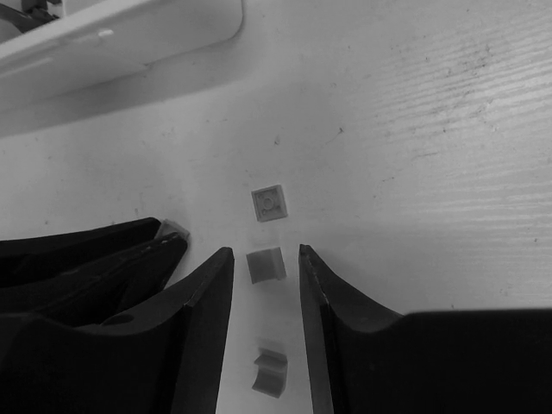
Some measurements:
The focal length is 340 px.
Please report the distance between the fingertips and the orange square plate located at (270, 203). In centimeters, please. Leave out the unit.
3.3
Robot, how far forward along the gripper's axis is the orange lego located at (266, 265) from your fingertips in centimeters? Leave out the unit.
0.9
